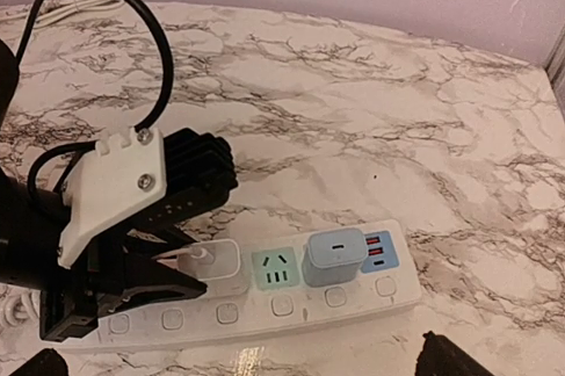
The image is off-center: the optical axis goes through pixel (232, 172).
Q1. Work out the vector from the gripper's fingertips to the power strip, giving x, y, z in inches along the camera axes x forward, y left, z up.
A1. (7.9, -0.8, -1.7)

Q2. Assuming camera axes x forward, y left, z up, what's the position vector of the plug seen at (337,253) with respect to the gripper fingertips, in inches?
A2. (6.8, -2.8, -0.2)

